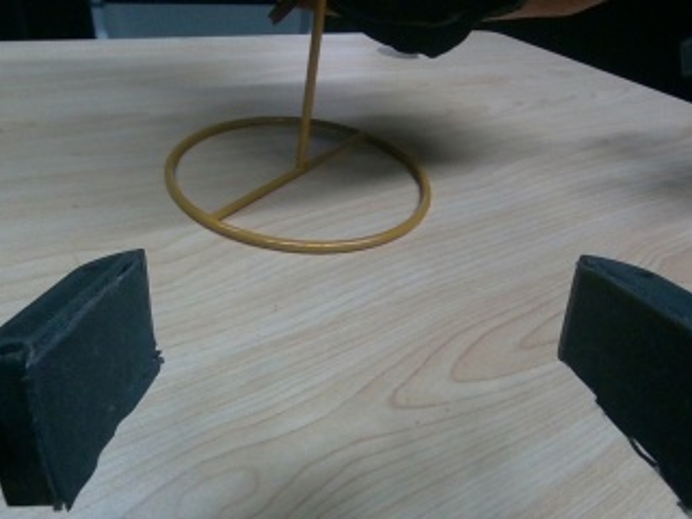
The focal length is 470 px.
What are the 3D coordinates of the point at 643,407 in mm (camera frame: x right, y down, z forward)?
(47, 24, 78)

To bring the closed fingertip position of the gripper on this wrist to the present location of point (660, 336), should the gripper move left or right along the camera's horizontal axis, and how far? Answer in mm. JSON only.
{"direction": "right", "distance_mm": 45}

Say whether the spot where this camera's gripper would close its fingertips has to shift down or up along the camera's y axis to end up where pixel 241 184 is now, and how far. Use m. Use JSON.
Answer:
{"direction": "up", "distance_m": 0.051}

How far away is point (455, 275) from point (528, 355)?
0.05 m

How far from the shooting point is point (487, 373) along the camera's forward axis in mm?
187

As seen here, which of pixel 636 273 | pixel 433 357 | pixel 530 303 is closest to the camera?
pixel 636 273

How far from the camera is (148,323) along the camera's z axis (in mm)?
84

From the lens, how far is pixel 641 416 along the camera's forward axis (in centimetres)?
7.8

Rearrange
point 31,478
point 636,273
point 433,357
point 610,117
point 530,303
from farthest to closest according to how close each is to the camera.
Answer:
point 610,117, point 530,303, point 433,357, point 636,273, point 31,478

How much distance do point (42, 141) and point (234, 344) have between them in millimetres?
208

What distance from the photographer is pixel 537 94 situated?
0.50 metres

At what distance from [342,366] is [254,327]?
39 mm

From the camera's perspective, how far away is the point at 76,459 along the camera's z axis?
0.06 m

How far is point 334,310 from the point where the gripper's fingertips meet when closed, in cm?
8.9

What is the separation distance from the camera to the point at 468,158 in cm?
34.6

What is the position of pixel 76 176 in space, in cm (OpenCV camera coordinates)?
(-15.2, -4.7, 25.5)

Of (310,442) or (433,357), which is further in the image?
(433,357)

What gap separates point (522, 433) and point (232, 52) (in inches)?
17.88

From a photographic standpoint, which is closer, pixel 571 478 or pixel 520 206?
pixel 571 478

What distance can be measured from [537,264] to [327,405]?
146mm

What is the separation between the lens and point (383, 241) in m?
0.24

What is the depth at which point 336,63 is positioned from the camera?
493 millimetres

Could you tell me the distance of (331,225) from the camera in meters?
0.25

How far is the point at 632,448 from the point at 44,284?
232 mm

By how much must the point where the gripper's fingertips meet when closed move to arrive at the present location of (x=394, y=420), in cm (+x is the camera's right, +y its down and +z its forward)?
(1.5, 4.8, 4.9)

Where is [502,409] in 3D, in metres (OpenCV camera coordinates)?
(0.057, 0.055, 0.174)

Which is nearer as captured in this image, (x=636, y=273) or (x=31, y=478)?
(x=31, y=478)
